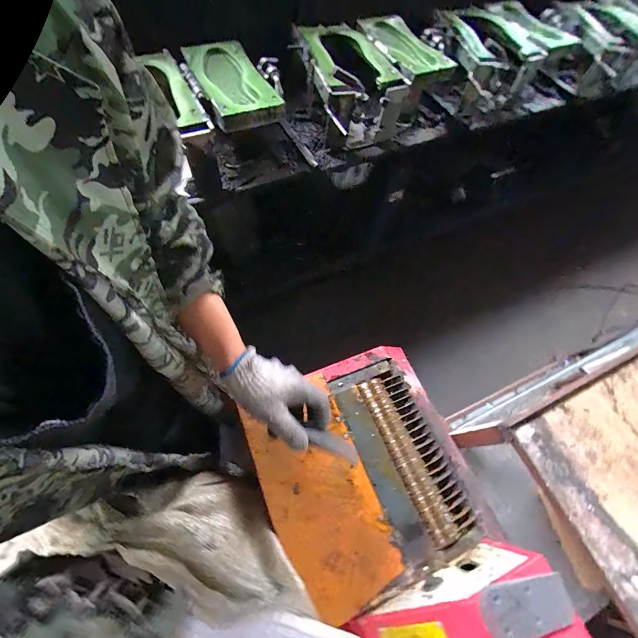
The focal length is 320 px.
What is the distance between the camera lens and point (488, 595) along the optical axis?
41.2cm

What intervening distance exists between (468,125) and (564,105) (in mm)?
330

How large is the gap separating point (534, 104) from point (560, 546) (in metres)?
1.389

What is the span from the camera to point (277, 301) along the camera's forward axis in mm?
1793

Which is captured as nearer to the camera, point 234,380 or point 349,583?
point 234,380

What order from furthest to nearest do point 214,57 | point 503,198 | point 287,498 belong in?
point 503,198 > point 214,57 > point 287,498

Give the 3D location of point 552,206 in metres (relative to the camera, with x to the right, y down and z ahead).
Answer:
(1.025, -0.493, 1.409)

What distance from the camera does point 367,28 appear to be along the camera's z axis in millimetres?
969

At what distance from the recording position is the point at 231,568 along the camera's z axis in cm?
49.0

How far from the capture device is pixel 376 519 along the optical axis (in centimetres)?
56.0

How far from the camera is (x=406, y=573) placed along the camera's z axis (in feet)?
1.749

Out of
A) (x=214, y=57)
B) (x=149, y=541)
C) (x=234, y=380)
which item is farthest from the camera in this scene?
(x=214, y=57)

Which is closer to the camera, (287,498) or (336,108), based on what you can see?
(287,498)

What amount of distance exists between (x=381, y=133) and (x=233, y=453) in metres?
1.191

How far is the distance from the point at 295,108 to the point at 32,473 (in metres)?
1.226

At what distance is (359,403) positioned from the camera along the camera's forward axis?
2.132 ft

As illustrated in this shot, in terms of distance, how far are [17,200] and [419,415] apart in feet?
2.212

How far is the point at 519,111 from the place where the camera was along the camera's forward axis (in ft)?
3.839

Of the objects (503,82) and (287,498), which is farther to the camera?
(503,82)

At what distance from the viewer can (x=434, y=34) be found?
1018mm

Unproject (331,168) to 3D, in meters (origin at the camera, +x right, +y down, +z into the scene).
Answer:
(0.041, -0.484, 1.029)

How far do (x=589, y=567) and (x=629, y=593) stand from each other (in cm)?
28.3

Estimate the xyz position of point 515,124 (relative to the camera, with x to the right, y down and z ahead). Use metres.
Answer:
(0.742, -0.735, 1.211)
